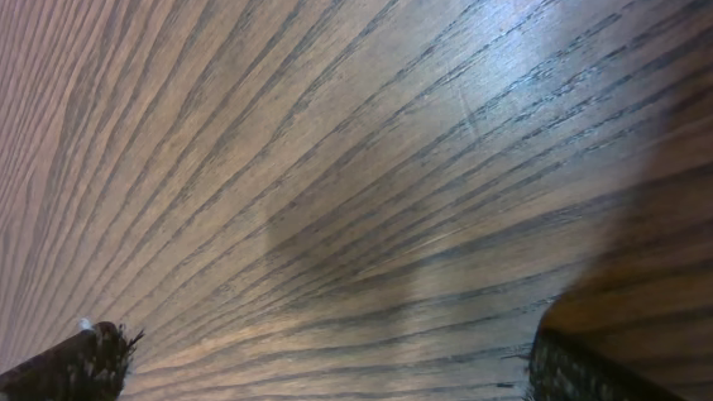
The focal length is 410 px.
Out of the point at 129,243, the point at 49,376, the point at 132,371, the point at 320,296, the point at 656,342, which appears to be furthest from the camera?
the point at 132,371

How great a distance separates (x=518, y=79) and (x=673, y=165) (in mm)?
31

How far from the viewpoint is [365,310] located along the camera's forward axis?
0.123m

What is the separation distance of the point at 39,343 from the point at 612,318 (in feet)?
1.205

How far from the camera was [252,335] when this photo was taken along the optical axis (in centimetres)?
15.6

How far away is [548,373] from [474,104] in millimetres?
61

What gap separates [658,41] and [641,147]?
1.8 cm

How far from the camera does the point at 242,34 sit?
113mm

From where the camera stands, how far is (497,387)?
10.9 centimetres

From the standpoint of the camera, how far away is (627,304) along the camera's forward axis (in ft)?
0.286

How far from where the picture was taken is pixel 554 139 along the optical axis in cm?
8.4

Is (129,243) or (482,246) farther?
(129,243)

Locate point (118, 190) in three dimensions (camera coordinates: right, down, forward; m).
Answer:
(-0.103, -0.004, 0.170)

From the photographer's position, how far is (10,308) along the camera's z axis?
30.4cm

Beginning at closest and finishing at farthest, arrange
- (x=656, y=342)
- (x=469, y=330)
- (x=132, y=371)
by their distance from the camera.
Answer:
(x=656, y=342)
(x=469, y=330)
(x=132, y=371)

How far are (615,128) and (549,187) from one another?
0.053ft

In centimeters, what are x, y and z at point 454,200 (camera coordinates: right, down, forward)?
(2.3, 0.0, 9.8)

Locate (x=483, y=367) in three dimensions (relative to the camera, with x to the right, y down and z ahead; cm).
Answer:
(3.3, 4.4, 10.9)

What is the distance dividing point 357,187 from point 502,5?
5.4cm

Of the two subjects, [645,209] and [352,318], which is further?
[352,318]

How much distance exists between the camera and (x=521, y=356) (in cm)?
10.3

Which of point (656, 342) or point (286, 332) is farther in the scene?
point (286, 332)

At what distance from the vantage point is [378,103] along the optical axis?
0.327 feet
